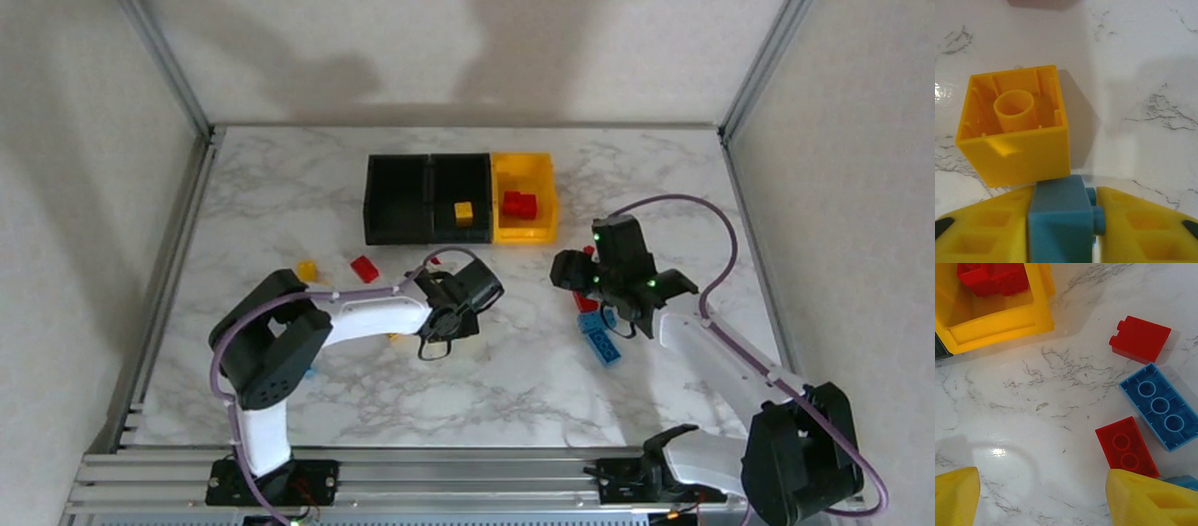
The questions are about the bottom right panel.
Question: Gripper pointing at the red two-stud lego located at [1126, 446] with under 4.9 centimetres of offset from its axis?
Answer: no

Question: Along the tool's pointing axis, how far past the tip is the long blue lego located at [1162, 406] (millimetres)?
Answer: 80 millimetres

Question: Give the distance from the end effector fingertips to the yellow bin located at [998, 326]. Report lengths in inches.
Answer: 6.5 inches

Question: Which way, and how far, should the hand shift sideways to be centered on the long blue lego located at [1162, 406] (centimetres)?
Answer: right: 9.2 centimetres

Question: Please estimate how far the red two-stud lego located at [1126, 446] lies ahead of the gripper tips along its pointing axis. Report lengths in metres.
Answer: 0.068 metres

